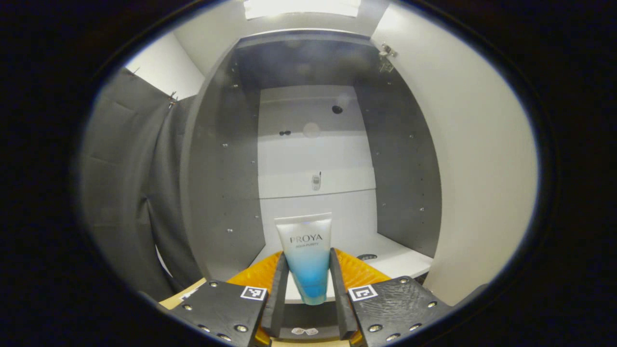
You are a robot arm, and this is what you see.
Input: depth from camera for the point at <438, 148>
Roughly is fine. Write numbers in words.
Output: eighteen centimetres
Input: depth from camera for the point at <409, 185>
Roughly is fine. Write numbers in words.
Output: twenty-eight centimetres
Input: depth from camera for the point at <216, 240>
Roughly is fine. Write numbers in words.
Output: nineteen centimetres
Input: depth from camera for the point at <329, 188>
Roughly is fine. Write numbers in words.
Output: forty-seven centimetres
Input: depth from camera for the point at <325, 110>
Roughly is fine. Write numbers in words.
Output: fifty-two centimetres
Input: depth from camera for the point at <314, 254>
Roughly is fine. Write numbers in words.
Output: eleven centimetres
